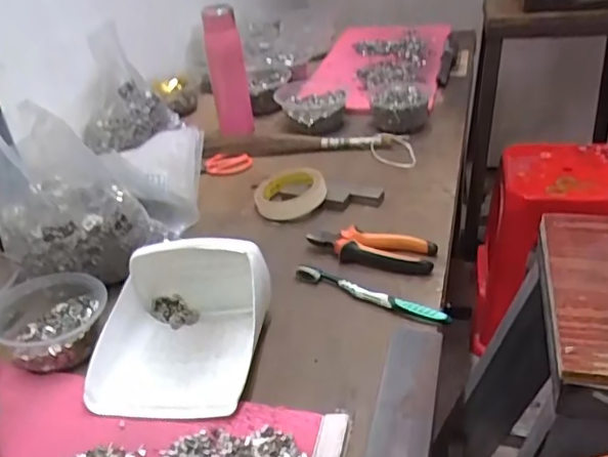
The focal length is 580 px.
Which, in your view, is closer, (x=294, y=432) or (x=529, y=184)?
(x=294, y=432)

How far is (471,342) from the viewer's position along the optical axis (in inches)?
59.91

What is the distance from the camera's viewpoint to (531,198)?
1.303m

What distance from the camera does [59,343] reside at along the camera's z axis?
0.551m

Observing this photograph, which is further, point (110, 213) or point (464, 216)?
point (464, 216)

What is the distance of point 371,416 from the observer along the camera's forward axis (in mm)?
494

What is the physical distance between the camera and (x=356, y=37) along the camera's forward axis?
141.0cm

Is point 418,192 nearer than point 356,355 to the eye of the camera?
No

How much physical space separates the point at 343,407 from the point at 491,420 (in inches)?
24.48

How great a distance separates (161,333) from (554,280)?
1.481 ft

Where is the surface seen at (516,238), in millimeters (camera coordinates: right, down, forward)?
(509, 23, 1387)

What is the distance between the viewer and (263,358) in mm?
558

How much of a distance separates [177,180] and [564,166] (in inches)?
38.82

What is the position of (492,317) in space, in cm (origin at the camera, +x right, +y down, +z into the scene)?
(48.7, 22.8, 149.3)

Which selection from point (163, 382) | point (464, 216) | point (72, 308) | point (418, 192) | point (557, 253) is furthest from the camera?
point (464, 216)

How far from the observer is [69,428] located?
0.495 m

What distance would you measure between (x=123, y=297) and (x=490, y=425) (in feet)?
2.406

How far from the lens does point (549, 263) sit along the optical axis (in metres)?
0.710

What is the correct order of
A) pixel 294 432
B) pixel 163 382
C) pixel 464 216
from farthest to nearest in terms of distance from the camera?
pixel 464 216, pixel 163 382, pixel 294 432

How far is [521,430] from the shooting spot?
1.061m

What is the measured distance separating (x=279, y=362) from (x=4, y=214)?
345mm

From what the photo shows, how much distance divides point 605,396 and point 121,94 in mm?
812

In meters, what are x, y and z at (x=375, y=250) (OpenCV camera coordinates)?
(0.083, 0.026, 0.676)
